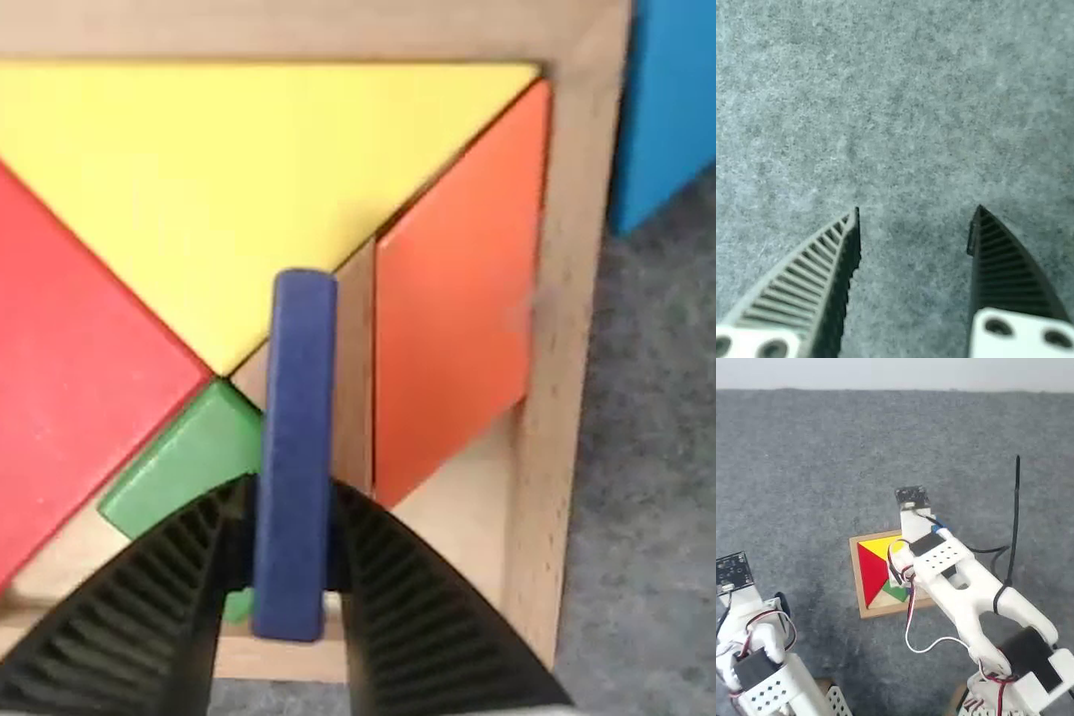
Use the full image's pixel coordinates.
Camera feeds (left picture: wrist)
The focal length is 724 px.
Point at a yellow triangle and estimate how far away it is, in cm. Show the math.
Location: (232, 176)
Endpoints: (225, 373), (227, 63)
Apparent size = sqrt((227 - 225)**2 + (373 - 63)**2) = 310 px
Actual size ~ 5.1 cm
Depth = focal length * actual size / apparent size = 724 * 5.1 / 310 = 11.9 cm
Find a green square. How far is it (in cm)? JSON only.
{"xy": [176, 464], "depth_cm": 13.6}
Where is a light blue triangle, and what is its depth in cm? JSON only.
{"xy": [705, 78], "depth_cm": 11.1}
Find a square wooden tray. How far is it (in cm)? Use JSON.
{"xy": [591, 258], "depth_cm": 11.8}
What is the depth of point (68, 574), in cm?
15.2
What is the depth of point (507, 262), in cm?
11.9
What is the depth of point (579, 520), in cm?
14.4
